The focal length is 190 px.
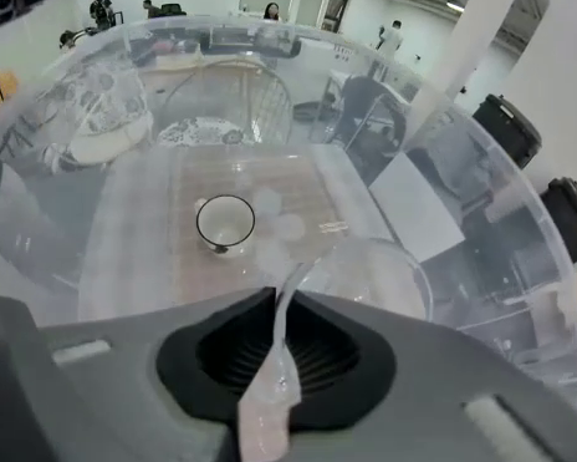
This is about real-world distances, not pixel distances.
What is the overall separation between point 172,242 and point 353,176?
0.45m

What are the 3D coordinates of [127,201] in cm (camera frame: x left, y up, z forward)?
(33.2, 4.9, 30.9)

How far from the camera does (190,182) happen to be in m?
0.36

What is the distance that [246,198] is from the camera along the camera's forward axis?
0.38 meters

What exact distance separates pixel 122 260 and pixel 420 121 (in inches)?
20.95

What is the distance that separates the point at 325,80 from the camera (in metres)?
0.30

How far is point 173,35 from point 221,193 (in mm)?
307

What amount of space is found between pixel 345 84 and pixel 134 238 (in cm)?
51.6

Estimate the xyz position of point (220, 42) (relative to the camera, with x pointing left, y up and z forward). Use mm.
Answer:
(110, 300, 200)

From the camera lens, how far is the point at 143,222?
0.31 m

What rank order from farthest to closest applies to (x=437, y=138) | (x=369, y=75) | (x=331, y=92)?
(x=331, y=92) → (x=369, y=75) → (x=437, y=138)

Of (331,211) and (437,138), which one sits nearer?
(437,138)

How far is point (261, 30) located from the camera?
0.20 m

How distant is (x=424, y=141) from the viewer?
212 mm

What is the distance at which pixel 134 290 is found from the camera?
0.861 ft

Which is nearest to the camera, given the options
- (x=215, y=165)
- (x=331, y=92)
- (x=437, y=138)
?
(x=437, y=138)

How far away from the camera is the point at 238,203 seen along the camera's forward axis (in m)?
0.27

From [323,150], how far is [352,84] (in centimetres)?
21.4

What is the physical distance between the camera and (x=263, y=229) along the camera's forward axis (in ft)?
1.20

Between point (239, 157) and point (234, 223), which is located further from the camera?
point (239, 157)

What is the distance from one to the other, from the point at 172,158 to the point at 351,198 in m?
0.45

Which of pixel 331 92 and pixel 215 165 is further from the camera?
pixel 215 165

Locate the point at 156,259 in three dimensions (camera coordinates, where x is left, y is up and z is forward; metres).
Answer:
(0.231, -0.058, 0.291)
